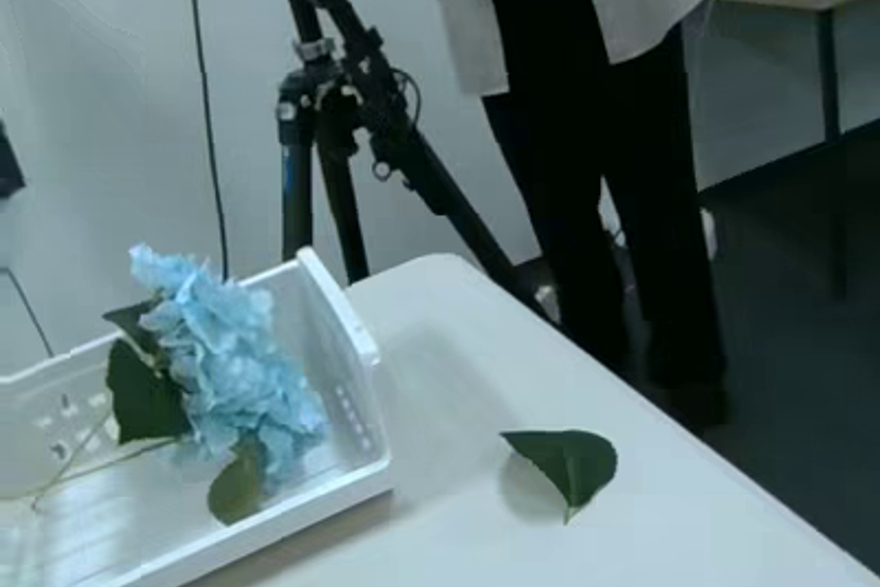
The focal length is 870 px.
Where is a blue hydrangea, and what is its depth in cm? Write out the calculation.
Pixel: (225, 357)
Edges: (179, 256), (283, 477)
Size in pixels = √((283 − 179)² + (477 − 256)²) = 244 px
Real size ≈ 19.4 cm
Depth = focal length × real size / size in pixels = 870 × 19.4 / 244 = 69.2 cm
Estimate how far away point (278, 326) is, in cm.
82.8
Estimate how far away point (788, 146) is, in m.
2.777
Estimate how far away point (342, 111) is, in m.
1.187
